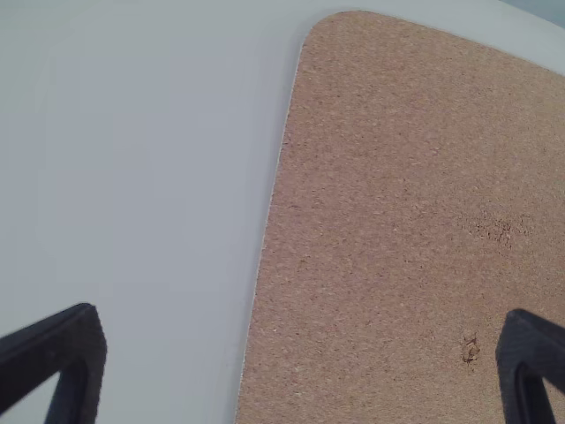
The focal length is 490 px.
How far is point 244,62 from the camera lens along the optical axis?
254 mm

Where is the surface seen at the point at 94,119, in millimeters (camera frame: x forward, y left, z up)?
(240, 115, 55)

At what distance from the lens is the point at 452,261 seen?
252 millimetres

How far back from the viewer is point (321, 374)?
23.6cm

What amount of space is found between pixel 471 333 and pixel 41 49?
0.305 m

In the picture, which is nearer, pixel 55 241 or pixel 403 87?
pixel 55 241

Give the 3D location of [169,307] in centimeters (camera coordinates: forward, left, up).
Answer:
(23.3, 6.7, -4.3)

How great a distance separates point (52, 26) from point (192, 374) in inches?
8.83

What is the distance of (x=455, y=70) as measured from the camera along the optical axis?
0.269 meters

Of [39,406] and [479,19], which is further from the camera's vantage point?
[479,19]

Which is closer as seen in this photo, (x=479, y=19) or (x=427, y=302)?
(x=427, y=302)

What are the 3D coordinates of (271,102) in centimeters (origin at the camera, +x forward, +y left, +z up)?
(25.3, 1.8, 6.3)

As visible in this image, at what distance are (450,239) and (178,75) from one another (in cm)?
17.3

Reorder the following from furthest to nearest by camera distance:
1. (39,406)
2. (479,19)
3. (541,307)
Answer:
(479,19)
(541,307)
(39,406)

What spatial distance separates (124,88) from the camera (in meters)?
0.244

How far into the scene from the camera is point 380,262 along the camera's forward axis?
247 mm

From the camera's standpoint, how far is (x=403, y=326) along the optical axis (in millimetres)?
244

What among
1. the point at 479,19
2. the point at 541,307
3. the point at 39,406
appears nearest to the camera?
the point at 39,406

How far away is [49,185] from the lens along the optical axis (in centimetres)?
23.2

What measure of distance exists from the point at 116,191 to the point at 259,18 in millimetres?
126

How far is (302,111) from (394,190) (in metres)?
0.064

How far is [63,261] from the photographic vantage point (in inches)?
8.99

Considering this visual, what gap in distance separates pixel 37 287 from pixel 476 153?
0.257m
